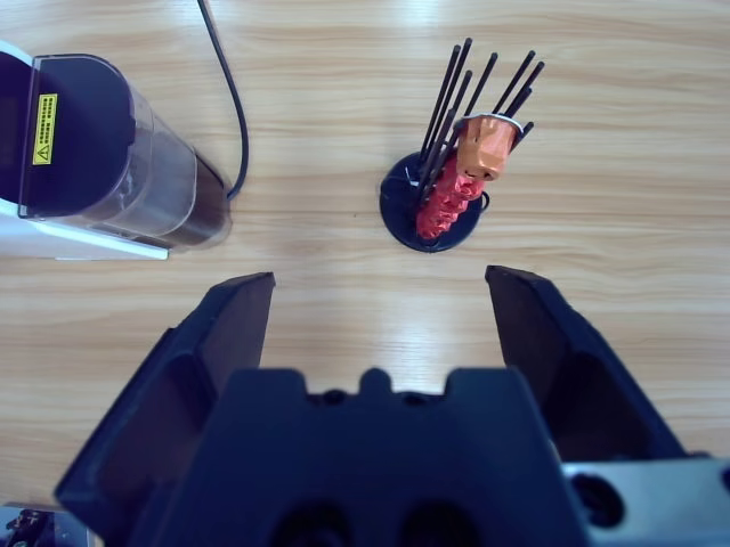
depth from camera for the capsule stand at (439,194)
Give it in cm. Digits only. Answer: 25.0
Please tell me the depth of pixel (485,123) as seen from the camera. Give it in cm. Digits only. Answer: 17.0
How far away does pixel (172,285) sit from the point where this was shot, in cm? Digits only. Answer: 36.3
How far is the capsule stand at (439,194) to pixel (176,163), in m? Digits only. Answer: 0.198
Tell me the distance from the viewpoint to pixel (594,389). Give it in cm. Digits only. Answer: 7.2
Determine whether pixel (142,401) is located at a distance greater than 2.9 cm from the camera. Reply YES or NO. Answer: YES
